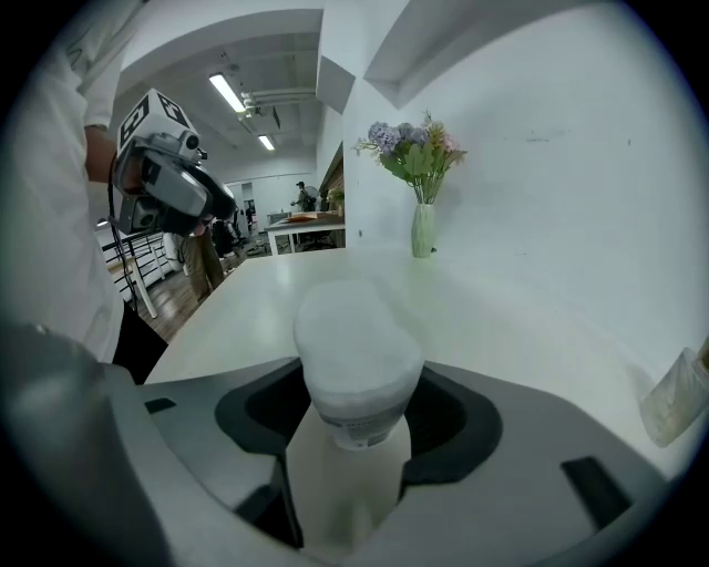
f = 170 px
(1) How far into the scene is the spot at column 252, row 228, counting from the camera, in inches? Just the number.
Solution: 161.0
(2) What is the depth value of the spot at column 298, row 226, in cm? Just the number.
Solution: 126.9
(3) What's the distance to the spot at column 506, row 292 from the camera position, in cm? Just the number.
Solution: 23.0
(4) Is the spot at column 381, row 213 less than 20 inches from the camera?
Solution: No
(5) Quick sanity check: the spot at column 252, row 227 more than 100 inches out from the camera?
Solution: Yes
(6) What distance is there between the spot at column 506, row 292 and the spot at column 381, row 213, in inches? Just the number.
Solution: 24.7
